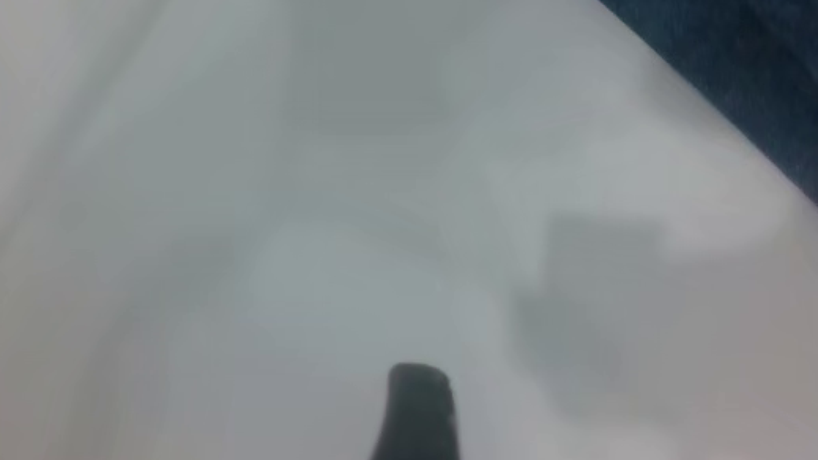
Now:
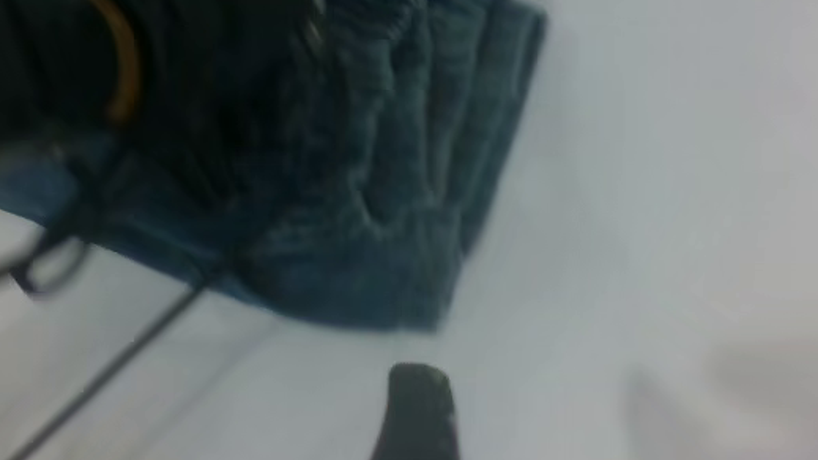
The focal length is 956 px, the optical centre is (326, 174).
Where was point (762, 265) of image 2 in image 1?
out of view
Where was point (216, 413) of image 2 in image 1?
[418, 229]
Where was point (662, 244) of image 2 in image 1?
out of view
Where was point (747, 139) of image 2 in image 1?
out of view
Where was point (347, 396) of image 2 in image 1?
[654, 254]
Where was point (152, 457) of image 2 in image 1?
[302, 271]
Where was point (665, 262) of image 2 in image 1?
out of view
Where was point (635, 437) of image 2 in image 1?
out of view
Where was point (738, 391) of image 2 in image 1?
out of view
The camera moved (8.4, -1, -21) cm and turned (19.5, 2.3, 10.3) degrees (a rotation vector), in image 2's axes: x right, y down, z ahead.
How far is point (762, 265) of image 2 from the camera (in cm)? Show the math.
Same point in image 1: out of view, so can't triangulate
Depth by eye: about 43.4 cm
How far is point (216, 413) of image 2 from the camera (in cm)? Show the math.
Same point in image 1: (418, 229)
Lens distortion: small
With the camera's turn undone = (418, 229) rotated by (-19.5, -2.3, -10.3) degrees = (425, 557)
Shift in x = 425 - 216 = 209 px
Pixels from centre = 425 - 326 = 99 px
Depth = (focal length * move right - pixels from centre * move ahead) / shift = (956 * 8.4 - 99 * (-21)) / 209 = (8030.4 - (-2079)) / 209 = 10109.4 / 209 = 48.4 cm
